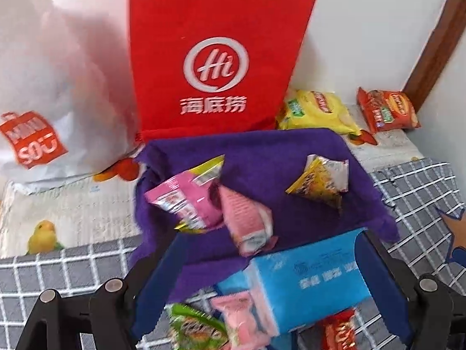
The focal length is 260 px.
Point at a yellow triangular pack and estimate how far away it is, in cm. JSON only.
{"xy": [319, 182], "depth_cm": 35.3}
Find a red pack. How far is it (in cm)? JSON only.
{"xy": [338, 336], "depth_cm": 23.6}
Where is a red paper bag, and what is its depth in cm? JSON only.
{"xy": [216, 51], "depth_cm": 29.5}
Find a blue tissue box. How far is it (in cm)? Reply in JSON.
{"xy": [309, 285], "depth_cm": 24.0}
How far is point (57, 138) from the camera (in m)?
0.238
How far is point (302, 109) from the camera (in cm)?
47.2
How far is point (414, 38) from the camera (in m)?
0.521
